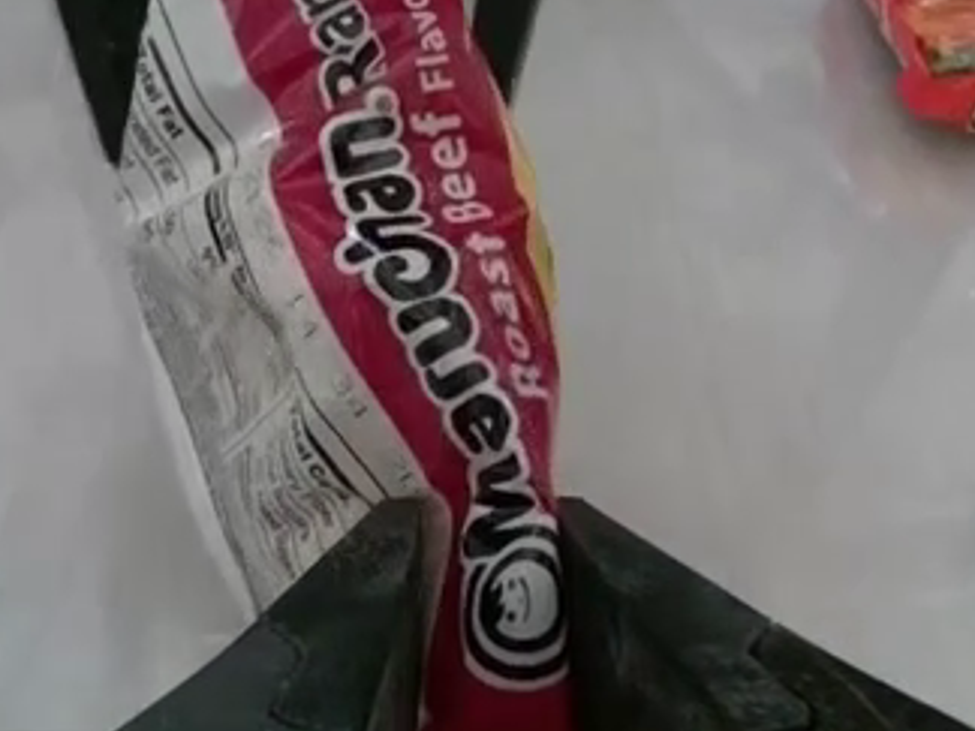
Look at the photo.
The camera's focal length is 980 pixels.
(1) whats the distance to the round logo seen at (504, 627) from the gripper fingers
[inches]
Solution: 0.7
